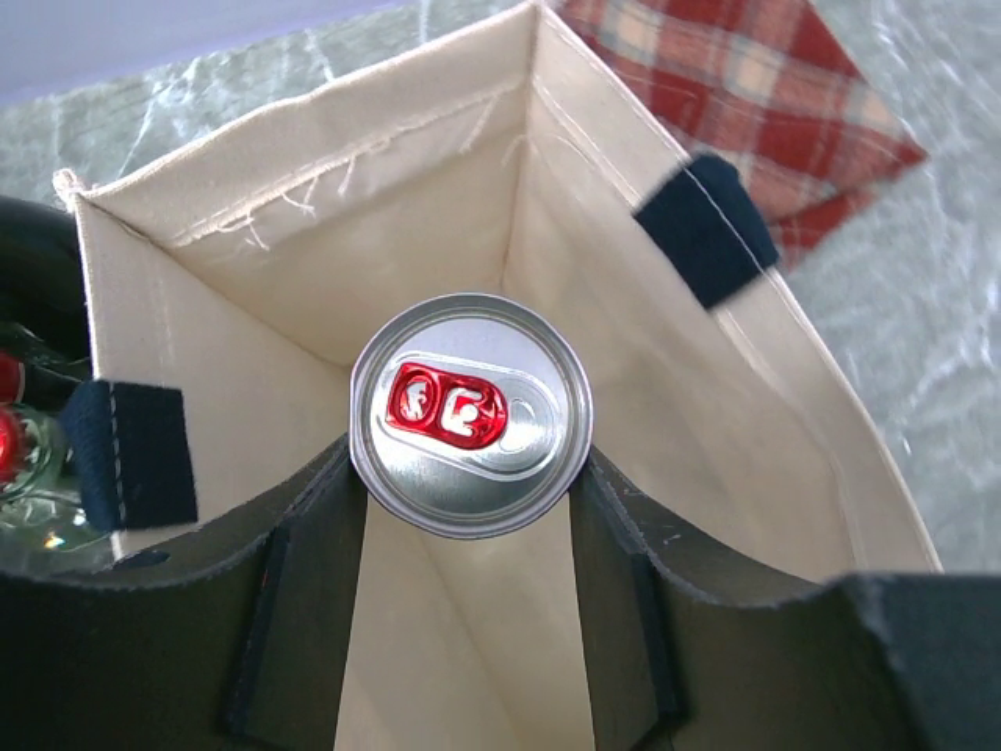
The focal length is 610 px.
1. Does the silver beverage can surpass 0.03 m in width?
Yes
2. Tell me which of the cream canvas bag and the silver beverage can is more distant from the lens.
The cream canvas bag
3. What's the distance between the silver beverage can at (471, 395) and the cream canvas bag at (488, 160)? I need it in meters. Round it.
About 0.13 m
